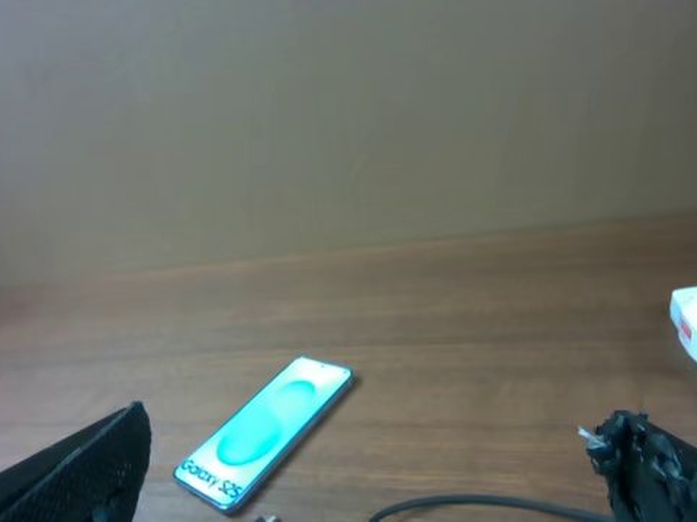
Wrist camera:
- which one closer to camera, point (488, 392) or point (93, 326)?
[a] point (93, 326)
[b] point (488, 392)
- [b]
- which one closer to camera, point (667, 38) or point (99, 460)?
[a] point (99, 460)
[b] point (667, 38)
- [a]
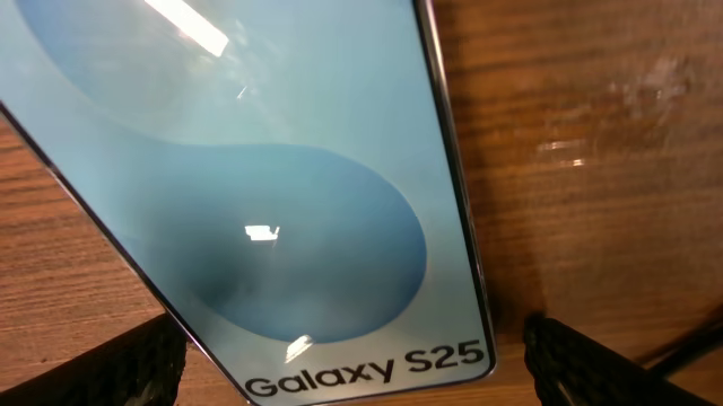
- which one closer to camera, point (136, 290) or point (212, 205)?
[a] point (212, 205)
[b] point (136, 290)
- [a]
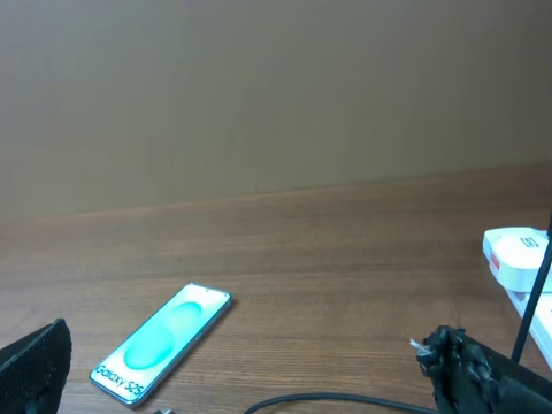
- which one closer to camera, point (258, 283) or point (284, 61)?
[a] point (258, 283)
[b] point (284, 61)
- [a]
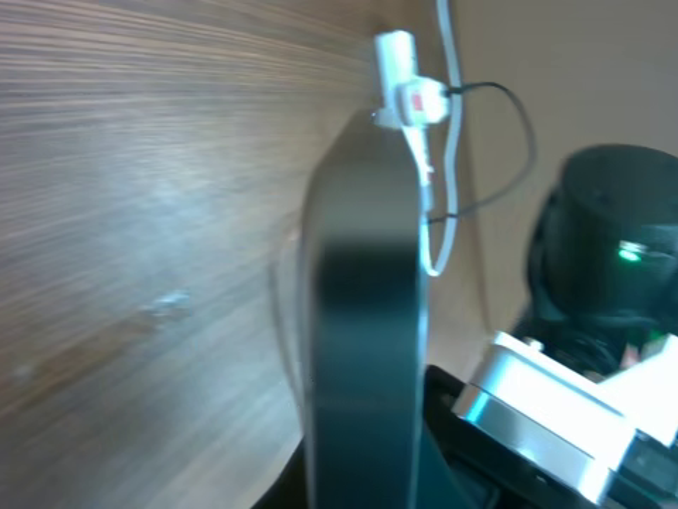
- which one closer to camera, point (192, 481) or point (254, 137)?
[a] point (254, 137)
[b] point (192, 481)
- [b]
